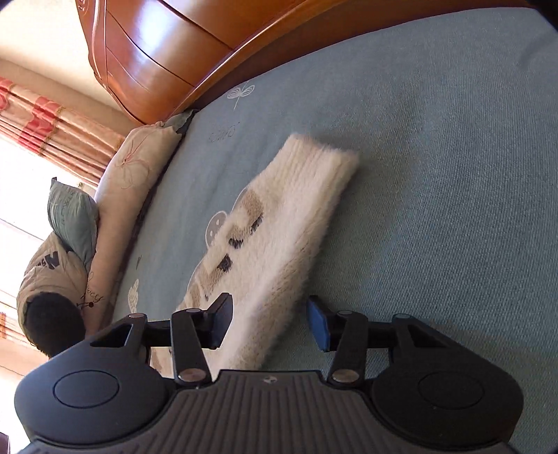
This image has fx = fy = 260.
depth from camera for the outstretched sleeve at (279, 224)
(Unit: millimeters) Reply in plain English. Along the camera's viewing axis, the outstretched sleeve at (279, 224) is 167 mm out.
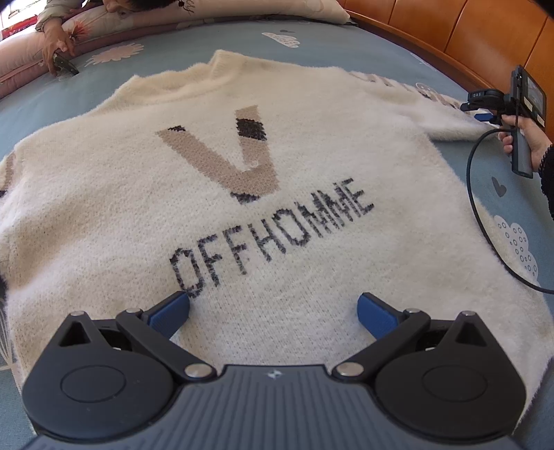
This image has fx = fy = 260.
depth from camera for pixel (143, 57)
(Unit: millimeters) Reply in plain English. Along the camera's viewing axis, pixel (143, 57) is 376 mm out.
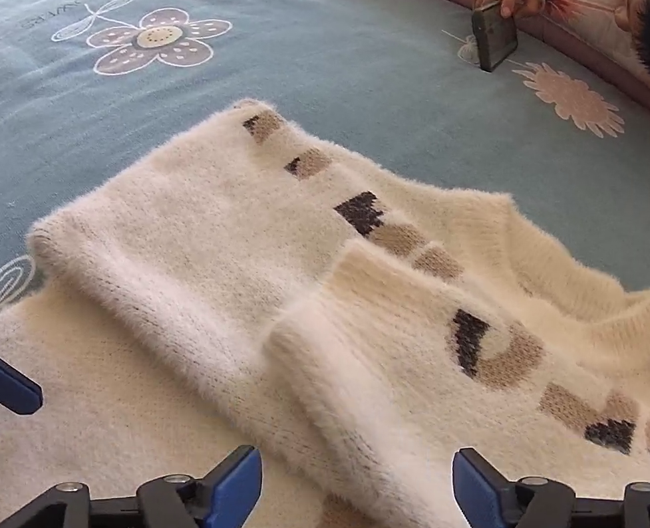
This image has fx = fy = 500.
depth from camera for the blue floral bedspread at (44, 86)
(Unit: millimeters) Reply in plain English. Along the camera's viewing axis, the blue floral bedspread at (44, 86) is 410 mm out.
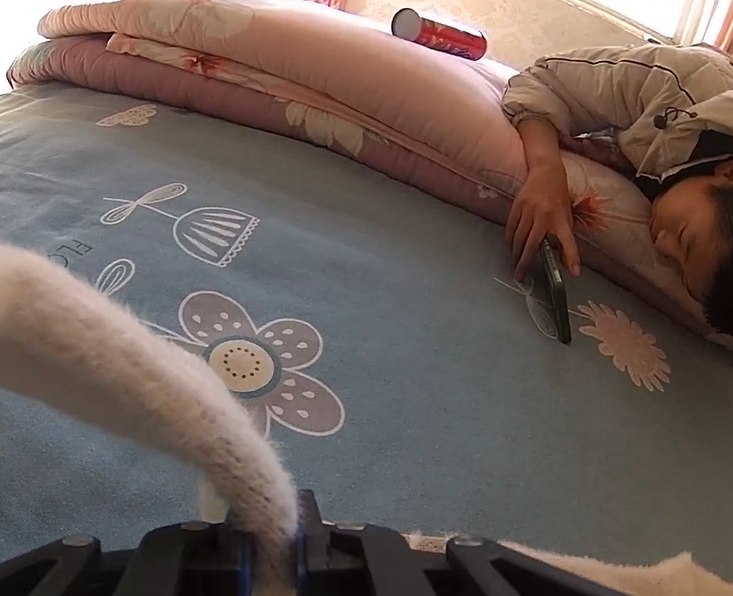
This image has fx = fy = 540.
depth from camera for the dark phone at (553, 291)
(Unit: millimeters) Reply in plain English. Along the camera's viewing axis, the dark phone at (553, 291) is 572 mm out.
